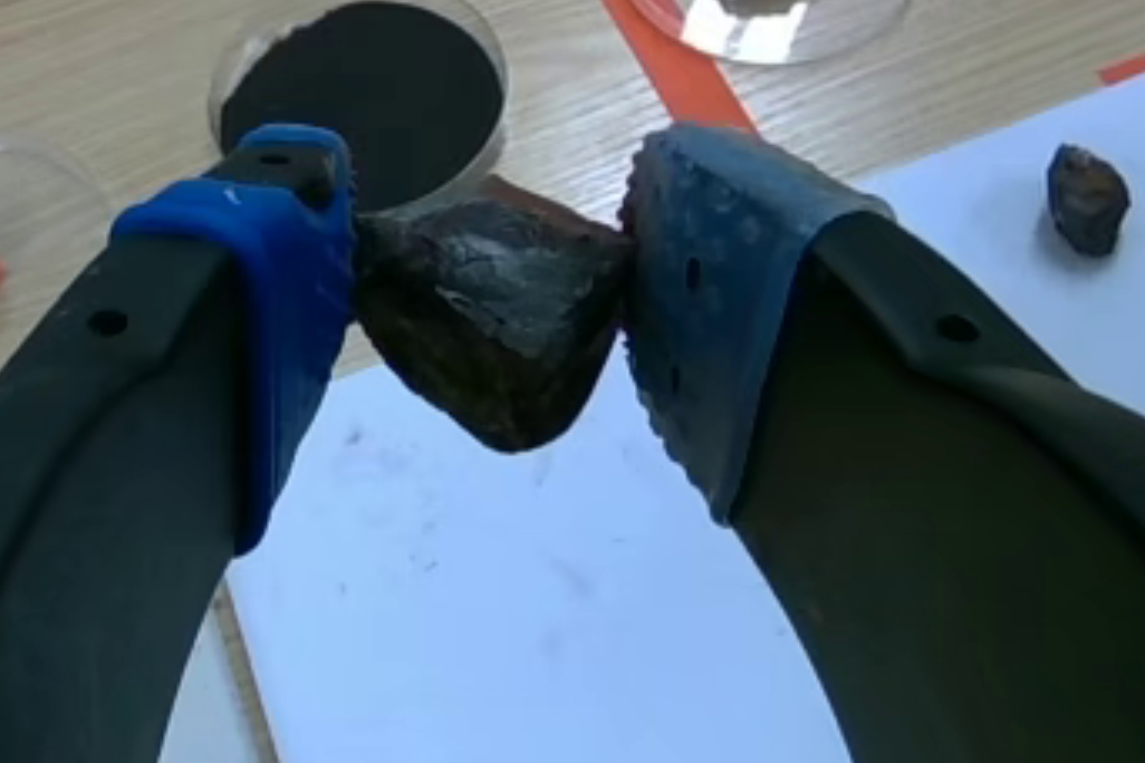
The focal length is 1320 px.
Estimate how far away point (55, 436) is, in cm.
8.9
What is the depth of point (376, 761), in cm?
29.5
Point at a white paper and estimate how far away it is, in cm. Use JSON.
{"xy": [564, 757], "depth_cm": 29.2}
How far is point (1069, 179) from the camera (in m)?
0.333
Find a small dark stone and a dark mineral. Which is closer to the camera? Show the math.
Small dark stone: at (1086, 195), depth ≈ 33.0 cm
Dark mineral: at (483, 296), depth ≈ 13.4 cm
Comparison: 13.4 < 33.0
Answer: dark mineral
